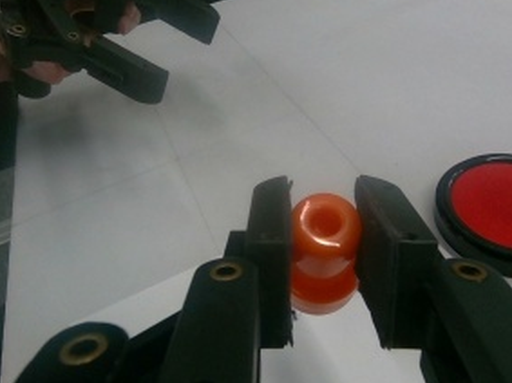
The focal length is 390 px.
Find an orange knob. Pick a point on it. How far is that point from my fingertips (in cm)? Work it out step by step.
Where the fingertips would meet: at (319, 210), depth ≈ 11.2 cm
Orange knob: at (322, 250), depth ≈ 9.0 cm
Forward = object depth − fingertip depth = 9.0 − 11.2 = -2.2 cm
Right of the fingertips ≈ -0.1 cm
Down from the fingertips ≈ 0.8 cm
Straight-line distance = √(forward² + right² + down²) = √((-2.2)² + (-0.1)² + 0.8²) = 2.3 cm
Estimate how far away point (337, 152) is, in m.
0.25
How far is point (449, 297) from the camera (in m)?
0.06
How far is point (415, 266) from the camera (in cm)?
7.3
